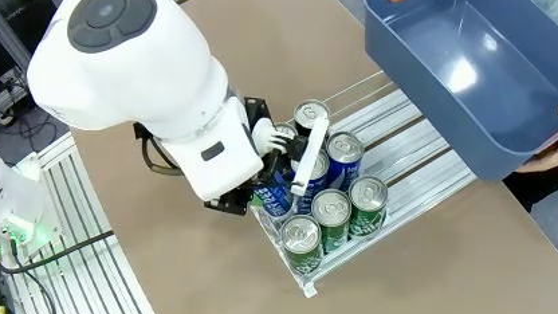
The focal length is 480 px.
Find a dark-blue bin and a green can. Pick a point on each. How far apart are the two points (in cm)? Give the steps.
Dark-blue bin: pixel (475, 54), depth ≈ 61.2 cm
Green can: pixel (299, 232), depth ≈ 60.6 cm
Offset in the image plane ≈ 33.6 cm
Depth offset = 61.2 - 60.6 = 0.6 cm
Straight-line distance = sqrt(offset in the image plane^2 + depth offset^2) = sqrt(33.6^2 + 0.6^2) = 33.6 cm
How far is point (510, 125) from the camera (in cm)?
57.6
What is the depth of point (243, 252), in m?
0.743
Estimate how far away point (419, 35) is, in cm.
62.2
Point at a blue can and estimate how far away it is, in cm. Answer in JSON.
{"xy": [344, 148], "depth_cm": 64.6}
